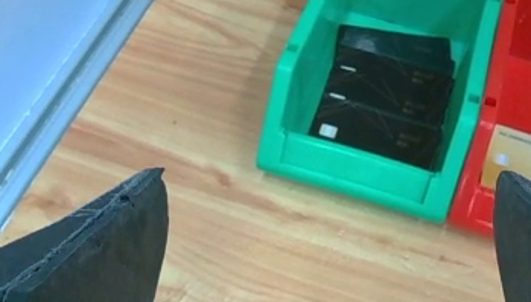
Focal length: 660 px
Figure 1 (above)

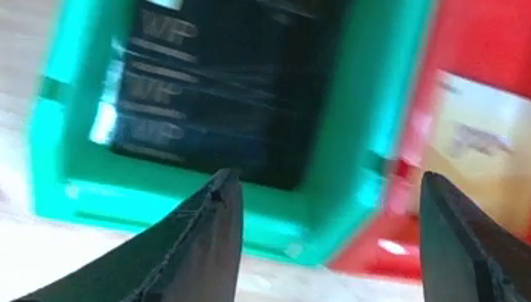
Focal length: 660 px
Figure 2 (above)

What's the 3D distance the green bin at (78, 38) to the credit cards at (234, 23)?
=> 8.6 centimeters.
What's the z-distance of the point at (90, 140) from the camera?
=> 28.3 centimeters.
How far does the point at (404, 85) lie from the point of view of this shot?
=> 23.0 centimeters.
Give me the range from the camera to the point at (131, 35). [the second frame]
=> 28.0 centimeters.
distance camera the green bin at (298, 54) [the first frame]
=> 39.4 centimeters.
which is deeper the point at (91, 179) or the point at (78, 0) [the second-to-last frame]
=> The point at (78, 0).
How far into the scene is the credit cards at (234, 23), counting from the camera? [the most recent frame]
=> 28.6 centimeters.
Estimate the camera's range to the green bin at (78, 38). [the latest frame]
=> 21.6 centimeters.
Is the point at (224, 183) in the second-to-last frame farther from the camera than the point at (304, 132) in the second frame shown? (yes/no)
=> Yes.
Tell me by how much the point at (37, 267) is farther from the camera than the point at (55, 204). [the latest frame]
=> 4.4 centimeters.
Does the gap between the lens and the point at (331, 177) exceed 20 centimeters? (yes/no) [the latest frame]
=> Yes.
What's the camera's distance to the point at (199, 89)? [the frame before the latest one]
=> 47.8 centimeters.
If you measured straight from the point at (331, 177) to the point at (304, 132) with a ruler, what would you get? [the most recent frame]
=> 3.5 centimeters.
